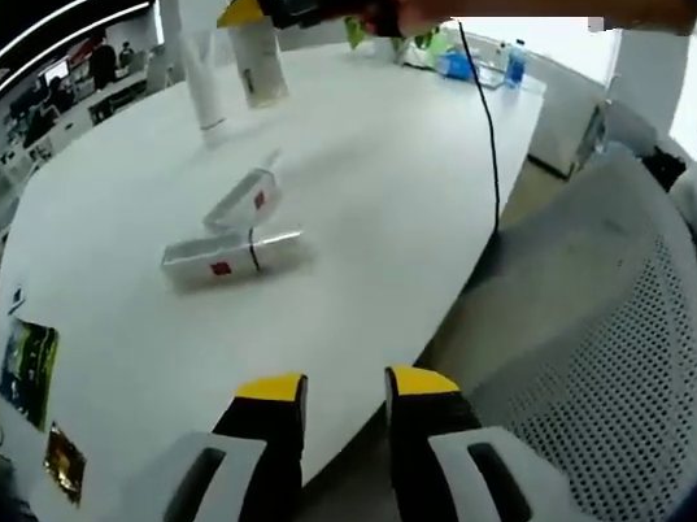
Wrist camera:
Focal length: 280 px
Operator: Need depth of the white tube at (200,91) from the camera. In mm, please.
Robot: 289 millimetres
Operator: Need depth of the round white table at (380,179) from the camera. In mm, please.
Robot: 300 millimetres
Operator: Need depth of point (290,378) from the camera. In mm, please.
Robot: 101 millimetres
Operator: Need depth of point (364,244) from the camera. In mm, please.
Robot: 238 millimetres
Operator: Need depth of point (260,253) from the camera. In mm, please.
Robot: 203 millimetres
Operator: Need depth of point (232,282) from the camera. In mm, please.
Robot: 211 millimetres
